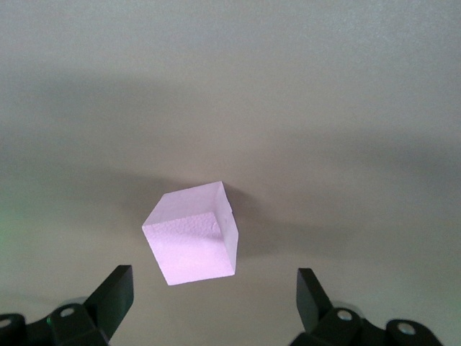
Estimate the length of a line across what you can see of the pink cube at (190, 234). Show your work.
Actual size ≈ 8.0 cm
Endpoints: (180, 190), (201, 280)
Size in pixels = √((201 - 180)² + (280 - 190)²) = 92 px
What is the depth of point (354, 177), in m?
0.25
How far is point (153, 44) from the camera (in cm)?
21.5
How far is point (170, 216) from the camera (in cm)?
21.5
